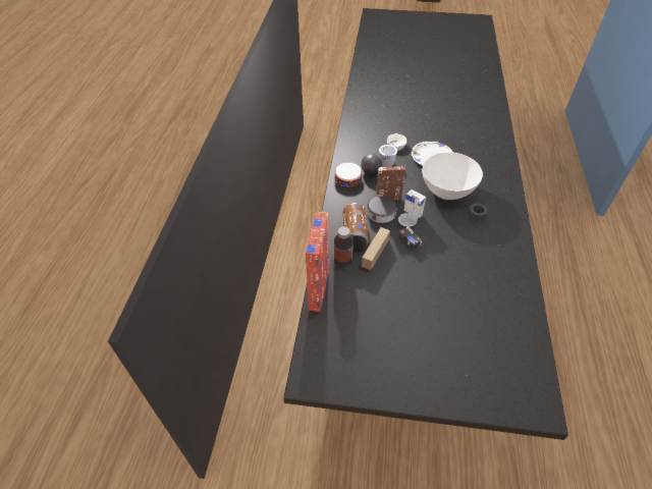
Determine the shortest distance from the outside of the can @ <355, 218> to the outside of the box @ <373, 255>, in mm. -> 11 mm
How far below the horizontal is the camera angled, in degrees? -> 49 degrees
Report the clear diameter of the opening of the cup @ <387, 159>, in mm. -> 48 mm
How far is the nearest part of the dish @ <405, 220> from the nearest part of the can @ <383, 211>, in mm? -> 15 mm
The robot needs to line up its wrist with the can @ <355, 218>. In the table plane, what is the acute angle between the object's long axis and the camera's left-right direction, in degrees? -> 90 degrees
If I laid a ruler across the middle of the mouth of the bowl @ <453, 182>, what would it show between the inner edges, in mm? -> 172 mm
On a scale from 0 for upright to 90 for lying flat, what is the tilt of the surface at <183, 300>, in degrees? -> 0 degrees
